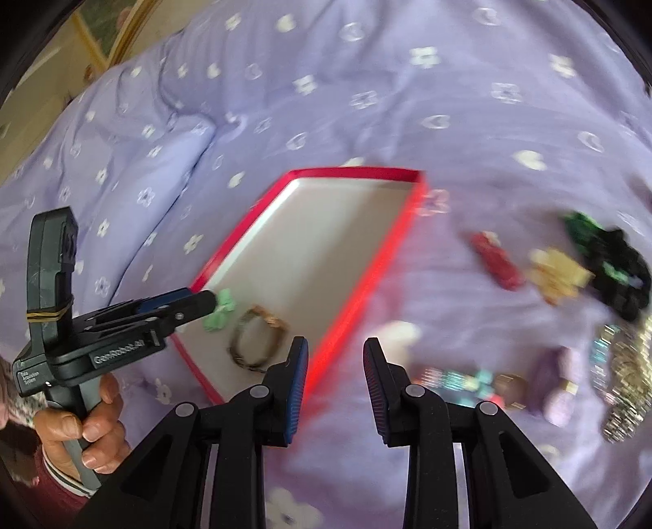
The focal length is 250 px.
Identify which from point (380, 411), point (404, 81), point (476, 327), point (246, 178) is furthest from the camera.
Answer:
point (246, 178)

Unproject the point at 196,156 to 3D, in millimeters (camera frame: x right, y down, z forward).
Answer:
(-370, -338, 564)

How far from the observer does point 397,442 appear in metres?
0.065

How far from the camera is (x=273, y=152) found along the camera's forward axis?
1.399 ft

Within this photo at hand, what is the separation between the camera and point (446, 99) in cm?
28.1

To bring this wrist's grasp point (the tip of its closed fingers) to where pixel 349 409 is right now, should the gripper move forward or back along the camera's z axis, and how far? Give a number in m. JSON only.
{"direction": "forward", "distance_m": 0.024}

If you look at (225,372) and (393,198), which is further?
(393,198)

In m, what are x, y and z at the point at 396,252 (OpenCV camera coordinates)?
(0.059, -0.022, 0.218)

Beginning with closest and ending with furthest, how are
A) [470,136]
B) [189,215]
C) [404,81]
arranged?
[470,136] < [404,81] < [189,215]

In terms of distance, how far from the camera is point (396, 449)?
0.125 m

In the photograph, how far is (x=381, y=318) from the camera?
18.8 cm

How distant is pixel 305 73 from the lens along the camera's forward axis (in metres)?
0.369

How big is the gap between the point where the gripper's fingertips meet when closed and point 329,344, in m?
0.040

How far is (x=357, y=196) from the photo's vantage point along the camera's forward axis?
0.286 meters

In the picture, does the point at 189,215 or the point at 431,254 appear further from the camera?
the point at 189,215

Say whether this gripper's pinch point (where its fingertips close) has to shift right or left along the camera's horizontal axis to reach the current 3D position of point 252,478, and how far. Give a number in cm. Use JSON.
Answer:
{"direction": "left", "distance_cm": 2.0}

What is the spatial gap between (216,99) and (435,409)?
2.404 feet

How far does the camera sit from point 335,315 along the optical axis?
0.681 feet

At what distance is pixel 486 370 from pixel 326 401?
4.42 inches

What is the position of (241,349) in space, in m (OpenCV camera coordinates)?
(-0.087, 0.070, 0.228)

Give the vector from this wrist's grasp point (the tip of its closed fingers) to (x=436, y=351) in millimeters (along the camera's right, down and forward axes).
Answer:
(72, 14, 26)

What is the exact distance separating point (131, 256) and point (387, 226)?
1.964ft

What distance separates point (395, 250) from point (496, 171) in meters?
0.152

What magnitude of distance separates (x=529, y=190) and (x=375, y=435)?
25.6cm

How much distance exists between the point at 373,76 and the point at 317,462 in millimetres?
518

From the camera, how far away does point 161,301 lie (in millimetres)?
184
